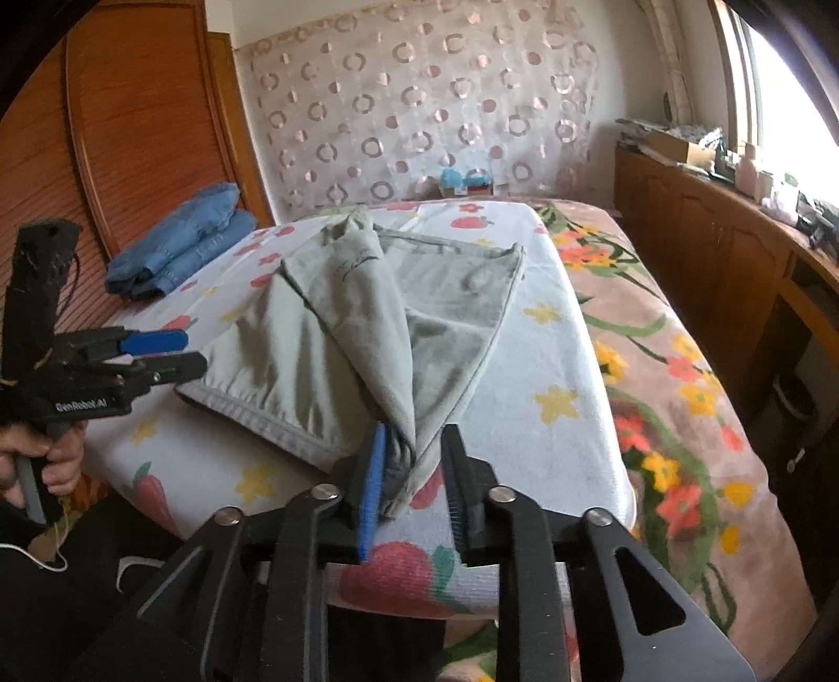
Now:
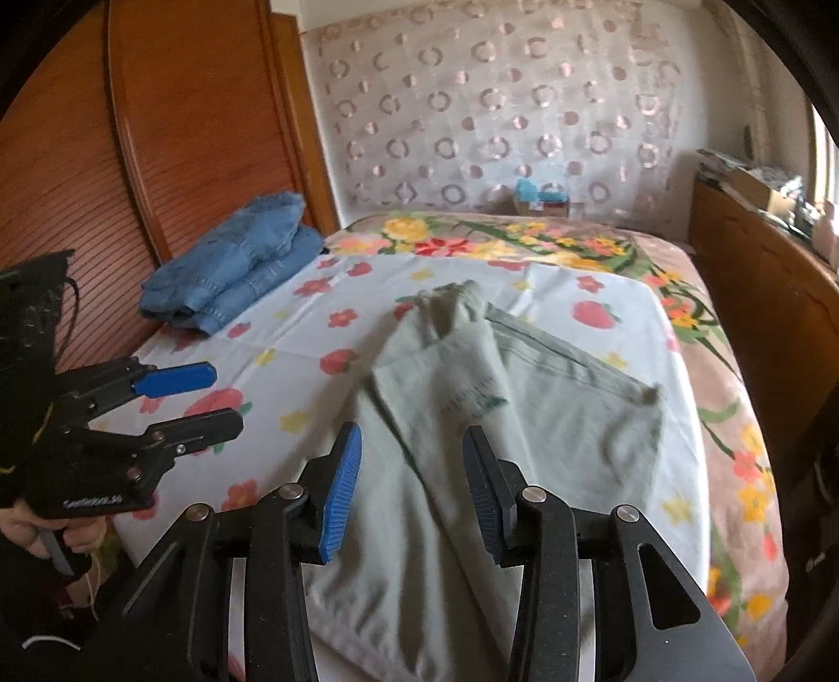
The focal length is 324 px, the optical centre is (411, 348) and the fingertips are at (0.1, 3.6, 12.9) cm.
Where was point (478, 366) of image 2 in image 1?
[359, 245]
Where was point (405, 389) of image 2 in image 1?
[306, 269]
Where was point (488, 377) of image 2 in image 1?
[366, 249]
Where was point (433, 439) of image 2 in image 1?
[325, 289]
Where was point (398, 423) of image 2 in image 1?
[300, 286]
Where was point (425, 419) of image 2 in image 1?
[319, 281]
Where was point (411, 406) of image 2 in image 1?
[310, 277]
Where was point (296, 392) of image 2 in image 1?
[232, 301]
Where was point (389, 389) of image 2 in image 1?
[294, 269]
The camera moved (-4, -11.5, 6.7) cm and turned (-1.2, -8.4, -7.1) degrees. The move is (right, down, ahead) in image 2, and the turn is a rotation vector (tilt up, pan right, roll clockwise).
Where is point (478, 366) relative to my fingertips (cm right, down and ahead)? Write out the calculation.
Match in image 1: (359, 245)
Lens distortion: small
With the camera's turn undone = (359, 245) rotated by (1.2, 8.4, 7.1) degrees = (420, 236)
Disparity in y = 236 - 366 = -130 px
Pixels from centre = 236 - 348 = -112 px
Depth = (focal length * move down - pixels from centre * move ahead) / disparity = (324 * (-11.5) - (-112) * 6.7) / (-130) = (-3726 - (-750.4)) / (-130) = -2975.6 / (-130) = 22.9 cm
Right of the camera = (x - centre x) * depth / focal length = (478 - 411) * 22.9 / 324 = 4.7 cm
Down from the camera = (y - centre y) * depth / focal length = (366 - 348) * 22.9 / 324 = 1.3 cm
Offset = (right, down, depth) - fingertips = (4.7, 1.3, 22.9) - (0.1, 3.6, 12.9) = (4.6, -2.3, 10.0) cm
Would the fingertips close on that exact spot? no
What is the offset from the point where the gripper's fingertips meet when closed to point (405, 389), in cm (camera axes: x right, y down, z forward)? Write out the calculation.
Match in image 1: (306, 269)
Lens distortion: small
With the camera's turn undone = (306, 269) rotated by (1.2, 8.4, 7.1) degrees = (366, 255)
Disparity in y = 255 - 389 = -134 px
Pixels from centre = 255 - 348 = -93 px
Depth = (focal length * move down - pixels from centre * move ahead) / disparity = (324 * (-11.5) - (-93) * 6.7) / (-134) = (-3726 - (-623.1)) / (-134) = -3102.9 / (-134) = 23.2 cm
Right of the camera = (x - centre x) * depth / focal length = (405 - 411) * 23.2 / 324 = -0.4 cm
Down from the camera = (y - centre y) * depth / focal length = (389 - 348) * 23.2 / 324 = 2.9 cm
Offset = (right, down, depth) - fingertips = (-0.4, 2.9, 23.2) - (0.1, 3.6, 12.9) = (-0.5, -0.7, 10.3) cm
Would the fingertips close on that exact spot? no
